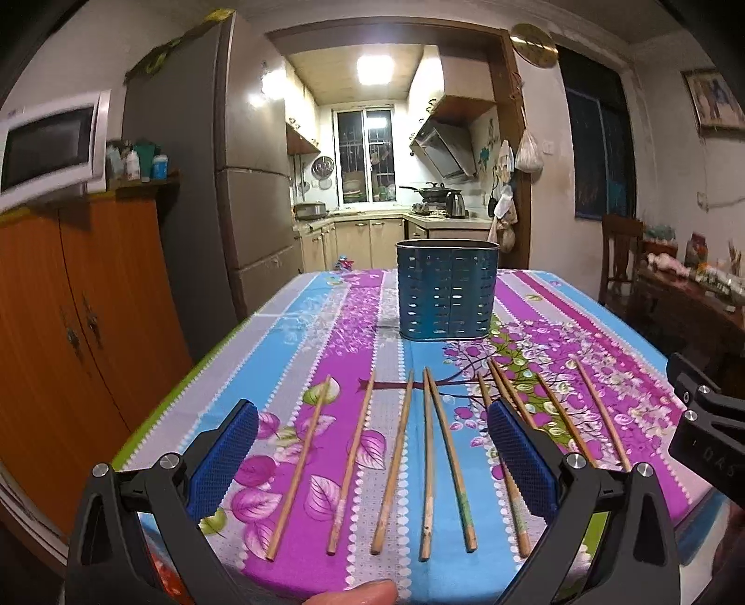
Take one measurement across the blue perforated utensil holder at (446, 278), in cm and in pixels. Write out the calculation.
Physical span ≈ 14.1 cm
Edge pixels: (398, 290), (494, 288)
Span in pixels = √((494 − 398)² + (290 − 288)²) = 96 px
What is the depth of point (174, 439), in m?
0.243
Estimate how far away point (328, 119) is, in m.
2.981
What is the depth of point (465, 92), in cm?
134.7
